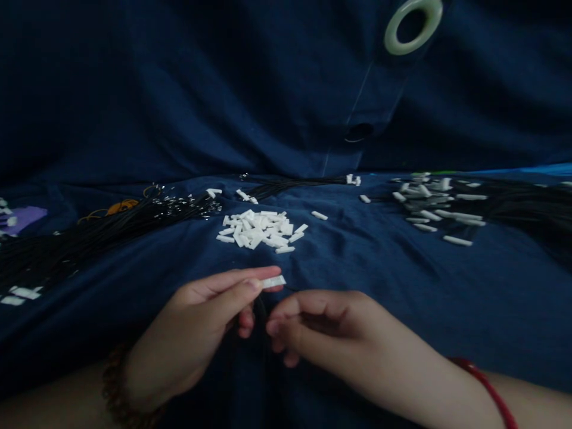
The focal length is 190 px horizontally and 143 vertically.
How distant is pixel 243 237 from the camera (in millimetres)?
299

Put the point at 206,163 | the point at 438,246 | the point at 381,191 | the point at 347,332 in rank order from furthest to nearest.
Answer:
the point at 381,191, the point at 206,163, the point at 438,246, the point at 347,332

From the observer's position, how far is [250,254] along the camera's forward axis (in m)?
0.281

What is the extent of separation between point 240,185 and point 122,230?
0.868 feet

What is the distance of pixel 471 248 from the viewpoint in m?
0.357

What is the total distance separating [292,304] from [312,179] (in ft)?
1.287

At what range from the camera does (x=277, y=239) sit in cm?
30.7

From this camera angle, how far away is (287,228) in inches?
13.19

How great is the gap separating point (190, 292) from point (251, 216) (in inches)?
8.16

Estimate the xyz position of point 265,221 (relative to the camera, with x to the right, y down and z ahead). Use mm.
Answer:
(-37, 17, 333)

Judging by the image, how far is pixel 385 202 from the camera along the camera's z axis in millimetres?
452

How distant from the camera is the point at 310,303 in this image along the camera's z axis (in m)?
0.152

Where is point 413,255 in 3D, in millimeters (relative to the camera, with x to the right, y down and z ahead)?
(177, 80, 325)

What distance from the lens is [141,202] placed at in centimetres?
29.3

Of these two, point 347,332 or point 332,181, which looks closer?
point 347,332

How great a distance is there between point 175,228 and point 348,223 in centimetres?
30.7

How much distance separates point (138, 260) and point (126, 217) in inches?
4.26

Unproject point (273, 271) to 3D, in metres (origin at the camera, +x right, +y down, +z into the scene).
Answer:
(-0.011, 0.065, 0.164)

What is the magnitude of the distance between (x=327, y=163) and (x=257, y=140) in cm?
17.9

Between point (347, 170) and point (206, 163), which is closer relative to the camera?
point (206, 163)

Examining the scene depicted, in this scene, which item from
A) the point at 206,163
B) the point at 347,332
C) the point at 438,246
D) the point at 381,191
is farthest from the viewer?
the point at 381,191

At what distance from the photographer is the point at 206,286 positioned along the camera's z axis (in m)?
0.148
